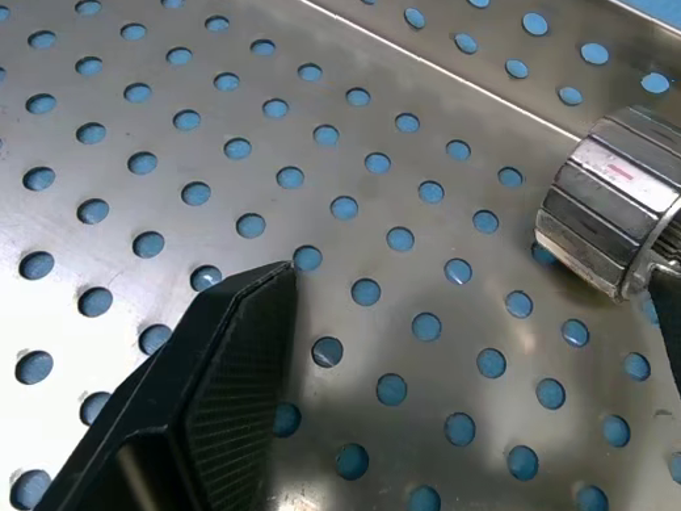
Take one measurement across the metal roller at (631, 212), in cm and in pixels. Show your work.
Actual size ≈ 3.4 cm
Opposite edges: (594, 286), (676, 126)
Size in pixels = sqrt((676 - 594)^2 + (286 - 126)^2) = 180 px
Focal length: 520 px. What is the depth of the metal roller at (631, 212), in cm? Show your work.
Depth = focal length * actual size / size in pixels = 520 * 3.4 / 180 = 9.8 cm
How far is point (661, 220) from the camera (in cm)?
8.9
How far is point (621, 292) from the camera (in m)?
0.10
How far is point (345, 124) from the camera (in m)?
0.12
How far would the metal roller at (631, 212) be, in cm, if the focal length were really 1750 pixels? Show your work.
Depth = focal length * actual size / size in pixels = 1750 * 3.4 / 180 = 33.1 cm
